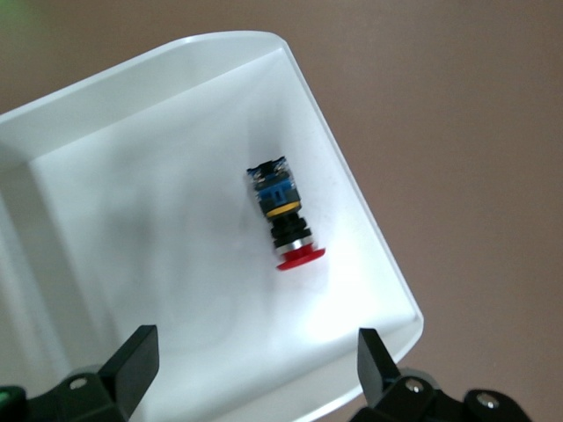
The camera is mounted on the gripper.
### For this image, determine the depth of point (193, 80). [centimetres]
approximately 27.9 centimetres

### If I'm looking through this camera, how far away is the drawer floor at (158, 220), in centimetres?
approximately 28.1 centimetres

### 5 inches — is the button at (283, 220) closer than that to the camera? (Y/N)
N

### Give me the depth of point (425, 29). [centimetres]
approximately 42.4 centimetres

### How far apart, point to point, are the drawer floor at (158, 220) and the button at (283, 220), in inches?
approximately 4.3 inches

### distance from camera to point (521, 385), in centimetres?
approximately 39.0 centimetres

